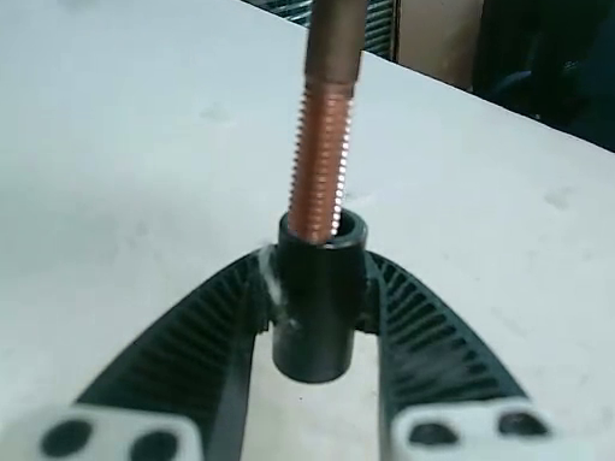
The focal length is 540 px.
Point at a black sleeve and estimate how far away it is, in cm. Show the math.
Position in the image: (320, 305)
Opposite edges: (270, 297), (365, 297)
Apparent size = 365 - 270 = 95 px
Real size ≈ 2.2 cm
Depth = focal length · real size / apparent size = 540 · 2.2 / 95 = 12.5 cm
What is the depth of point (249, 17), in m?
0.591
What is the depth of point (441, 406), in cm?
8.5
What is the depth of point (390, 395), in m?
0.088
